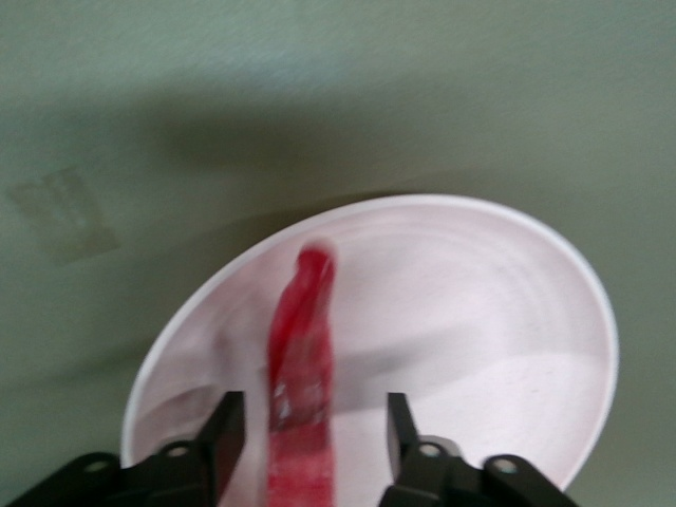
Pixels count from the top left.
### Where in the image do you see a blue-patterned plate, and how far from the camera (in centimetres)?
not in view

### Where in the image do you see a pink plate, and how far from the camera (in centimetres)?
[475, 327], 17.9 centimeters

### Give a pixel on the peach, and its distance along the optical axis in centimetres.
no peach in view

